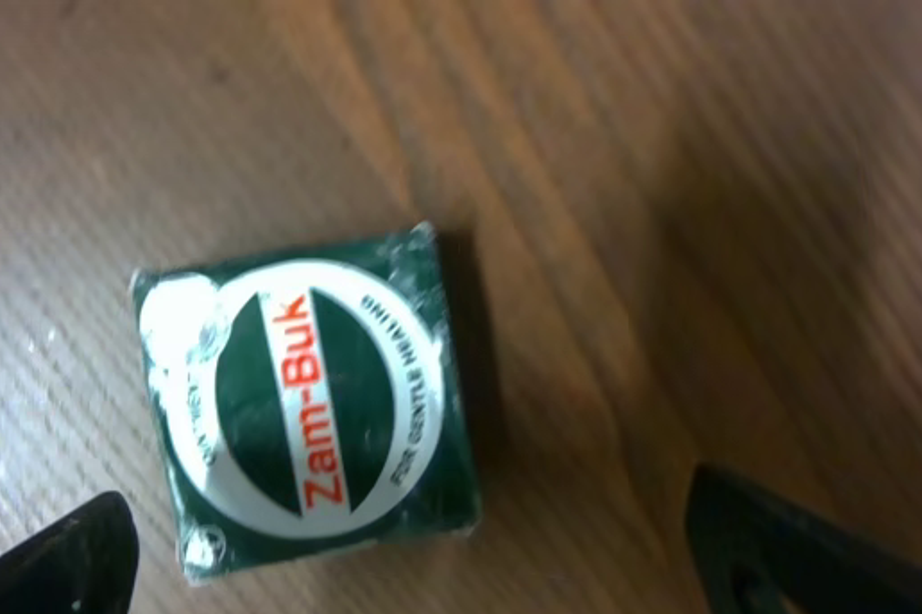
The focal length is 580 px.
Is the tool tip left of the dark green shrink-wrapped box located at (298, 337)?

No

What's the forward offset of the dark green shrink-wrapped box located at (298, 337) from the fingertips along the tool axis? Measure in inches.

1.3

